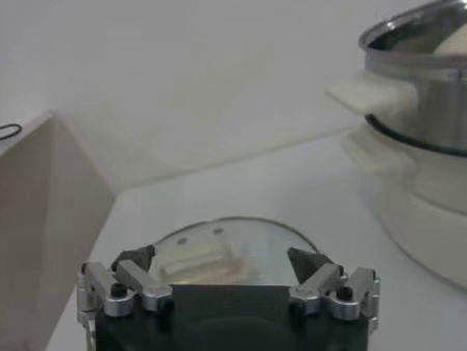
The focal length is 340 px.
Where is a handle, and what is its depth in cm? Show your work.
Location: (370, 94)
Edge pixels: (325, 92), (416, 92)
Size in pixels = 416 − 325 = 91 px
Actual size ≈ 7.8 cm
Depth = focal length × actual size ÷ size in pixels = 340 × 7.8 ÷ 91 = 29.1 cm
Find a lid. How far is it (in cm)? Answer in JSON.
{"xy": [226, 250], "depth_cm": 37.6}
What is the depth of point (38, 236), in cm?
77.3
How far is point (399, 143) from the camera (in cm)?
28.9
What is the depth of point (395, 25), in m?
0.373
